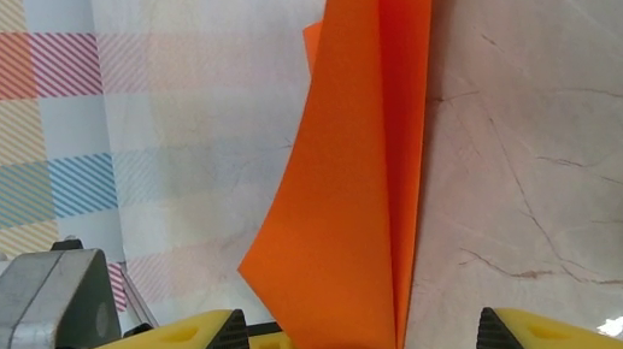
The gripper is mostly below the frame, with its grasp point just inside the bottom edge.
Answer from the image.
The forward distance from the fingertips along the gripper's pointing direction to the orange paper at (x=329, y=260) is 4.8 centimeters.
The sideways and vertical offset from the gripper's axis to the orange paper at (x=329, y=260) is 0.9 centimeters to the left and 2.1 centimeters down.
